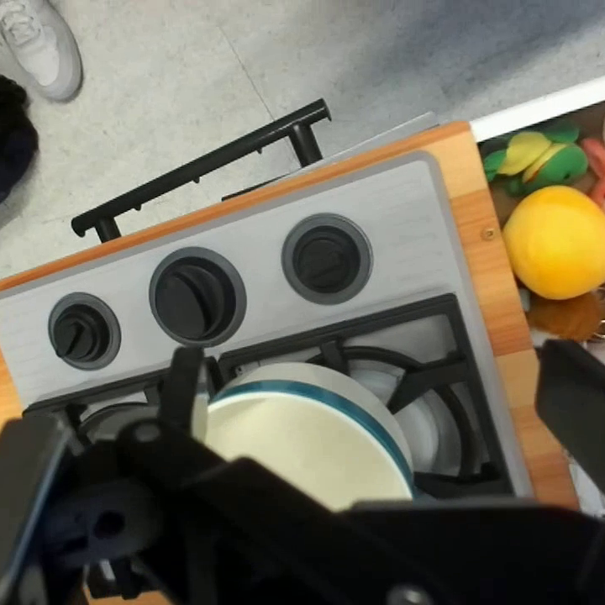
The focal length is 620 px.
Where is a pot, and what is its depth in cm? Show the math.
Location: (303, 441)
Opposite edges: (225, 387), (412, 478)
Span in pixels = sqrt((412 - 225)^2 + (478 - 387)^2) = 208 px
True span ≈ 8.9 cm
Distance = focal length * true span / span in pixels = 620 * 8.9 / 208 = 26.5 cm
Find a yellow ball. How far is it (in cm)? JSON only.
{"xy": [560, 242], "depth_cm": 33.2}
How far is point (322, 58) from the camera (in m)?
0.837
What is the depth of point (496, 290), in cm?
32.3
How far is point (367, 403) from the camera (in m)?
0.284
